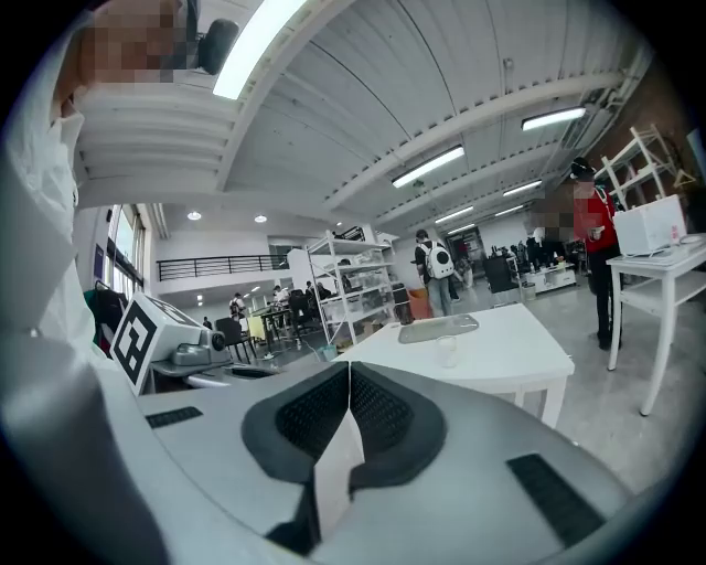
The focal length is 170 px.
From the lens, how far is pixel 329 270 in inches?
100.35

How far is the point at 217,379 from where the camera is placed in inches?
4.36

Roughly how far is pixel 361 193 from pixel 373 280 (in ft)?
6.14

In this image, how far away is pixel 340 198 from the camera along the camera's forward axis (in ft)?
9.72

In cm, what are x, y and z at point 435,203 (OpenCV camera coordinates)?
(247.3, -226.7, 438.1)

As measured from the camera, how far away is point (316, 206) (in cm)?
313.6

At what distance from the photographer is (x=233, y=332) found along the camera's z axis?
2180mm

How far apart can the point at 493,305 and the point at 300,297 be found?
4.51m

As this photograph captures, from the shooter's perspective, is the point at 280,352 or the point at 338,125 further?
the point at 280,352

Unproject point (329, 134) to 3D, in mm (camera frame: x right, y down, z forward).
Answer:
(-280, -1832, 1685)

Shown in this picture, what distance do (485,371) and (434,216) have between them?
5942 mm

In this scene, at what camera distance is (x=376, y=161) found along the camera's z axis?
2.38 meters

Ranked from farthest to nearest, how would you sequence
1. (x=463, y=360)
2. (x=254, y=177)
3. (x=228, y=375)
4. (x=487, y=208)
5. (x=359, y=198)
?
1. (x=487, y=208)
2. (x=359, y=198)
3. (x=254, y=177)
4. (x=463, y=360)
5. (x=228, y=375)

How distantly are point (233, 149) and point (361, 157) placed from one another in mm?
1780

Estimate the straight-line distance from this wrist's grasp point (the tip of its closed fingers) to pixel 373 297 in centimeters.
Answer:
313.3

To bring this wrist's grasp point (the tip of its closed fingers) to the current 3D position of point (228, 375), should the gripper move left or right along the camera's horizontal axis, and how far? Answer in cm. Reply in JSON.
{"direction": "left", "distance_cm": 11.0}

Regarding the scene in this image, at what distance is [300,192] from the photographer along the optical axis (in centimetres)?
276.0

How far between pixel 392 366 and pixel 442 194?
4412 mm

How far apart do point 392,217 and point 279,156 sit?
11.062 feet

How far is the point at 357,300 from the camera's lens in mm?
2748

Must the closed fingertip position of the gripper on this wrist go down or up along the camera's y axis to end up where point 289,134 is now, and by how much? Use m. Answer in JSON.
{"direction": "up", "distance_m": 1.785}

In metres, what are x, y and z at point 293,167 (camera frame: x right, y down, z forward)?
(-0.848, -1.662, 2.106)

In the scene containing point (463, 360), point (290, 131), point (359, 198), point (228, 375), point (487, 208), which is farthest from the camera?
point (487, 208)

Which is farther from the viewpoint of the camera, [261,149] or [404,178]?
[404,178]

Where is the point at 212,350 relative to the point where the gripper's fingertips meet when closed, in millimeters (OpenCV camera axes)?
(-134, 18, 25)

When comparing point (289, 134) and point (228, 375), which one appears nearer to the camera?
point (228, 375)

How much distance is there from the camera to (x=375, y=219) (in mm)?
4707
